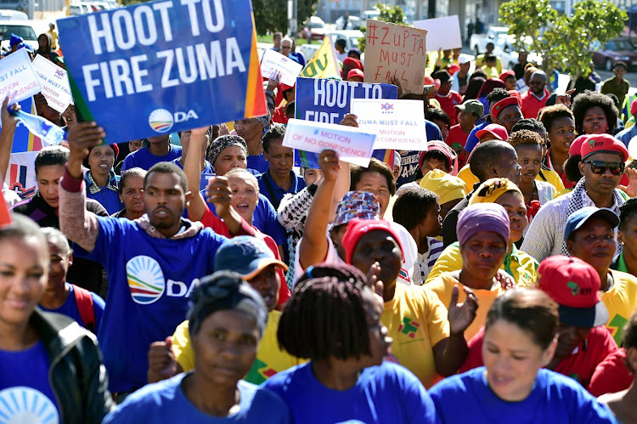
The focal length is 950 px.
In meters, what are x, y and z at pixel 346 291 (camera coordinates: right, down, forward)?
(0.10, 0.27, 3.24)

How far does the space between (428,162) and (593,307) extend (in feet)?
13.2

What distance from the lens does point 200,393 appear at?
3.03 metres

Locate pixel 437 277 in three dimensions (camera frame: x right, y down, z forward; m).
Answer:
(0.58, 0.32, 4.61)

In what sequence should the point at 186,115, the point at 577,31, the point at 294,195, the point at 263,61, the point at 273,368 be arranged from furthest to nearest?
the point at 577,31 > the point at 263,61 > the point at 294,195 > the point at 186,115 > the point at 273,368

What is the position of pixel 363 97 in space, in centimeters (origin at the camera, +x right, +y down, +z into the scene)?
(36, -92, 756)

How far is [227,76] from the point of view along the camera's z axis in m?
4.93

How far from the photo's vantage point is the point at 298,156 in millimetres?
6355

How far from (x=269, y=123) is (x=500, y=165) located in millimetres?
3465

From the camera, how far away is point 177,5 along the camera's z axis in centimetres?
486

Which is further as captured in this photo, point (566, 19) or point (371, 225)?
point (566, 19)

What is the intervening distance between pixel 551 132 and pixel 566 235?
384 cm

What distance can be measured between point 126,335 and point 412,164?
14.3 feet

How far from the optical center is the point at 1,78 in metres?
7.39

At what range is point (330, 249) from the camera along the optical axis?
15.2ft

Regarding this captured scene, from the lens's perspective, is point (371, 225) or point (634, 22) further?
point (634, 22)

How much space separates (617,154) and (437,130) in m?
2.92

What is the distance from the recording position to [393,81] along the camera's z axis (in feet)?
29.0

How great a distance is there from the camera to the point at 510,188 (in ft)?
17.9

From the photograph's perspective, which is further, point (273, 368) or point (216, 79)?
point (216, 79)

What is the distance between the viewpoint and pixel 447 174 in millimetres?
6953

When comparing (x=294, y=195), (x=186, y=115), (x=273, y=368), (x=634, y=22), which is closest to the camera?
(x=273, y=368)

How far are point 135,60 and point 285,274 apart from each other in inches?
67.1
